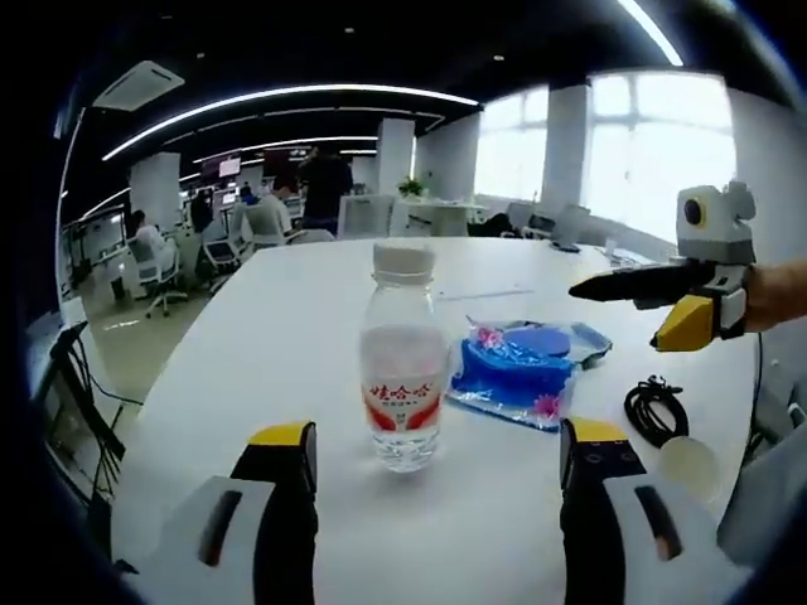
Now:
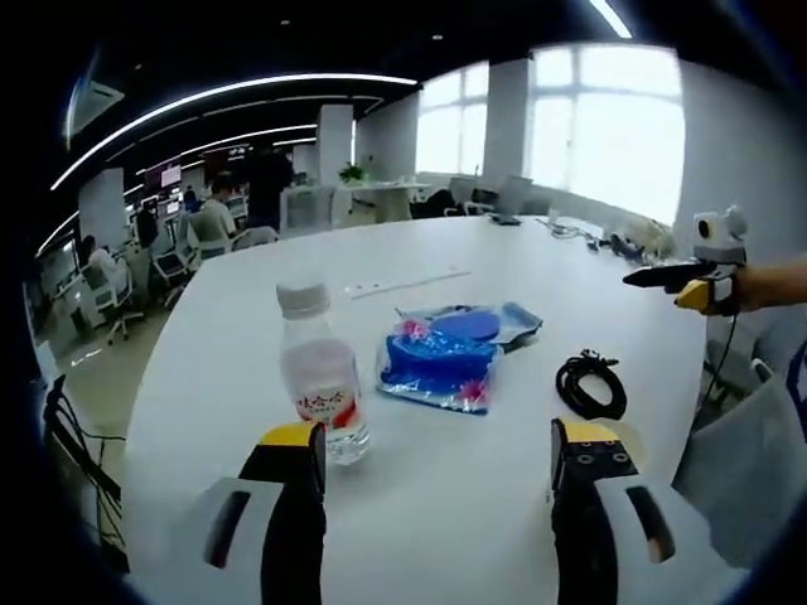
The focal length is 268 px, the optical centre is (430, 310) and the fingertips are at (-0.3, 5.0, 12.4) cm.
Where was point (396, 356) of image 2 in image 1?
[470, 362]
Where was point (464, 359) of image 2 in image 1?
[541, 372]
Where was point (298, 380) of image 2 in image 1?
[379, 363]
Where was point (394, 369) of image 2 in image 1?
[465, 376]
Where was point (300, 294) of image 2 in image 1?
[407, 254]
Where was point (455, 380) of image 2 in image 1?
[530, 393]
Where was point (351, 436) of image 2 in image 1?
[418, 441]
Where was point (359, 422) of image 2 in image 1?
[436, 425]
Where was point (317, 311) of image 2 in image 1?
[419, 281]
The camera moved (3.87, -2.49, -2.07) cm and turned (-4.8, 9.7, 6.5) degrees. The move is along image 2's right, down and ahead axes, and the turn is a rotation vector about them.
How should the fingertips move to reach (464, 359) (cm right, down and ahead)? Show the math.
Same point in image 1: (541, 372)
Lens distortion: too large to triangulate
Estimated depth ≈ 30.0 cm
Right of the camera = (x − centre x) × depth ÷ focal length = (464 − 430) × 30.0 ÷ 268 = 3.8 cm
Down from the camera = (y − centre y) × depth ÷ focal length = (359 − 310) × 30.0 ÷ 268 = 5.5 cm
Offset = (right, down, depth) − fingertips = (3.8, 5.5, 30.0) − (-0.3, 5.0, 12.4) = (4.1, 0.5, 17.6) cm
Between the fingers? no
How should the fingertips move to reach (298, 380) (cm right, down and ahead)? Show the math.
Same point in image 1: (379, 363)
Lens distortion: too large to triangulate
Estimated depth ≈ 15.4 cm
Right of the camera ≈ -8.6 cm
Down from the camera ≈ 4.5 cm
Offset = (right, down, depth) − fingertips = (-8.6, 4.5, 15.4) − (-0.3, 5.0, 12.4) = (-8.3, -0.5, 3.0) cm
Between the fingers? no
